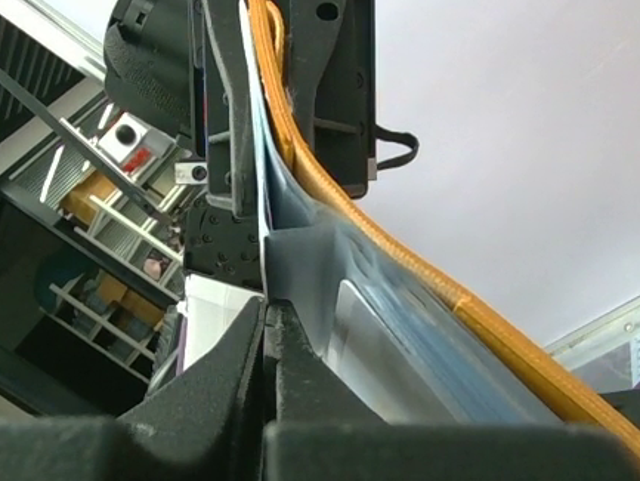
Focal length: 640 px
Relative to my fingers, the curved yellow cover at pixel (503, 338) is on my right.
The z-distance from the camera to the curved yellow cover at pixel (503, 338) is 0.11 metres.
